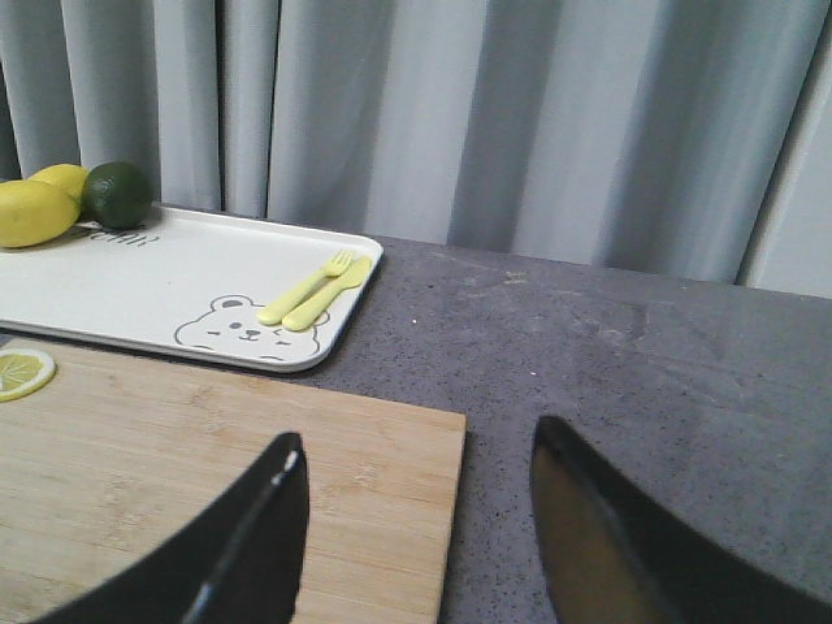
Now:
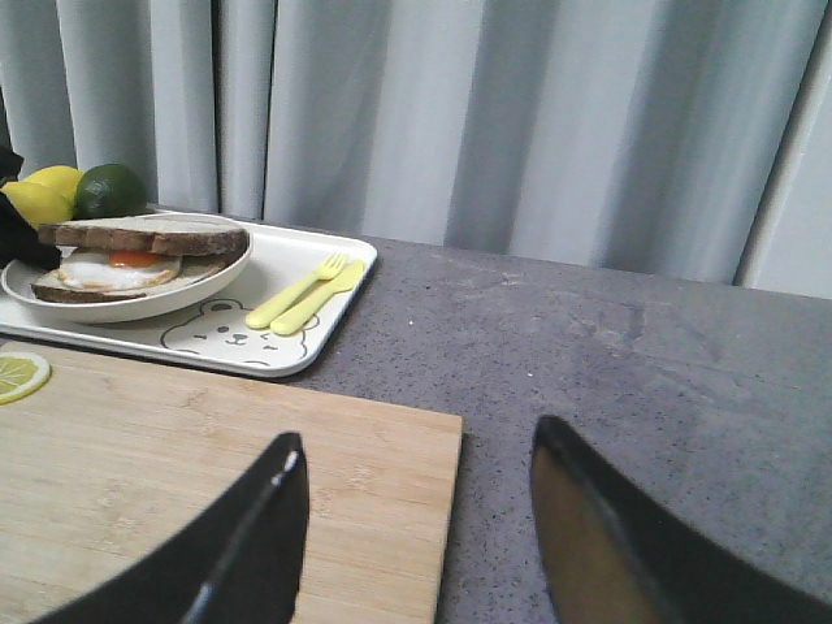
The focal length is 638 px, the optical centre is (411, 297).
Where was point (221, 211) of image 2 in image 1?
[224, 209]
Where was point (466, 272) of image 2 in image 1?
[468, 271]
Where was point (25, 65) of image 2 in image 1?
[29, 64]
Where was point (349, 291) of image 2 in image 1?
[357, 288]
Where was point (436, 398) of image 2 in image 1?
[439, 396]
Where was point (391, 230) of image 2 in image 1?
[394, 229]
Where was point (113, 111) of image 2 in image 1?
[117, 109]
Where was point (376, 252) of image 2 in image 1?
[382, 249]
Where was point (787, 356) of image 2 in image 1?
[789, 356]
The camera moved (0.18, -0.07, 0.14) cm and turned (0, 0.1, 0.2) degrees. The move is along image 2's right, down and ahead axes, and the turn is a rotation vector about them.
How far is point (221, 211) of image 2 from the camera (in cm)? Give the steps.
In image 1: (224, 209)
Lens distortion: small
With the camera's turn undone = (224, 209) rotated by (0, -0.1, -0.2) degrees = (222, 210)
Shift in x = 222 − 221 = 1 px, too small to triangulate
Estimated depth ≈ 79.0 cm
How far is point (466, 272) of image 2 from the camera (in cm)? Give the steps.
In image 1: (468, 271)
Lens distortion: small
With the camera's turn undone = (468, 271) rotated by (0, -0.1, -0.2) degrees = (467, 271)
Shift in x = 467 − 466 = 1 px, too small to triangulate
Estimated depth ≈ 68.3 cm
